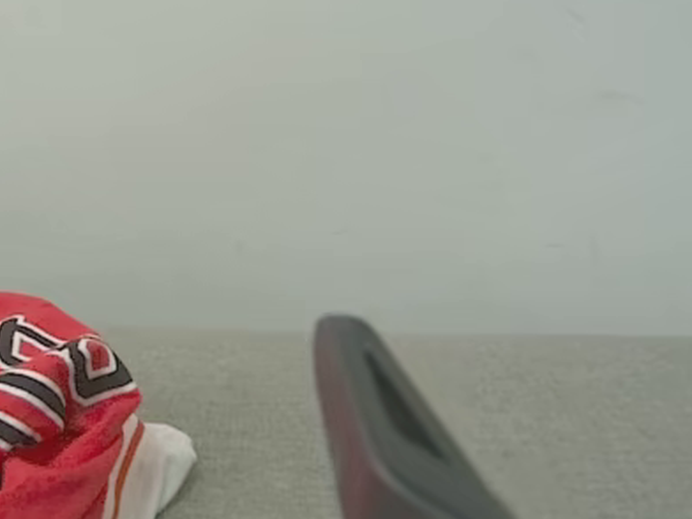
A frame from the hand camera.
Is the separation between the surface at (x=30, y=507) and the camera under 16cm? no
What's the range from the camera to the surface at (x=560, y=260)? ~62.2cm
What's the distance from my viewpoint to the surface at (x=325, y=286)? ~62.3cm
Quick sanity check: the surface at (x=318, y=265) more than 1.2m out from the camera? no
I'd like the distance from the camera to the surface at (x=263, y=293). ~62.3cm
